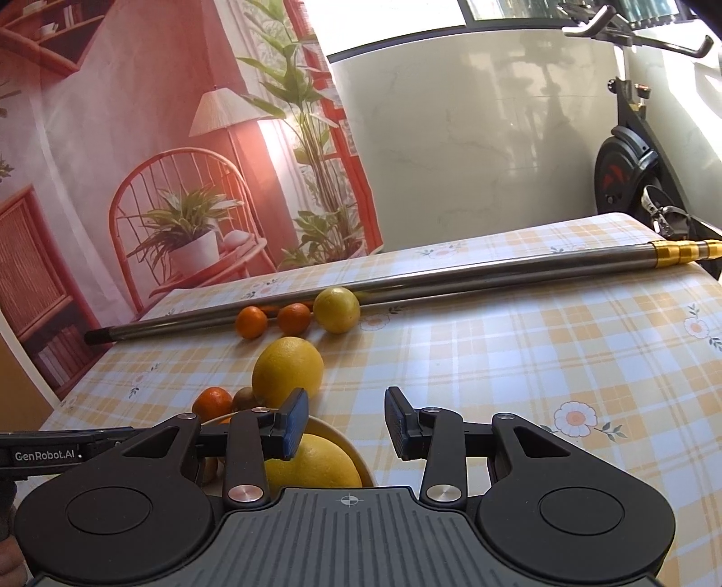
distance from camera to the point at <605, 126>:
92.1 centimeters.
the lemon at <336, 309> depth from viewpoint:
32.5 centimeters.
less depth (the metal pole at <451, 275> vs the point at <251, 448>):
The point at <251, 448>.
depth gap the point at <605, 278> vs the point at <244, 488>:
21.3 centimeters.
the point at <302, 232> distance from viewpoint:
104.9 centimeters.
the point at <105, 270> distance from viewpoint:
64.6 centimeters.
the point at <233, 473> depth from viewpoint:
6.3 centimeters.
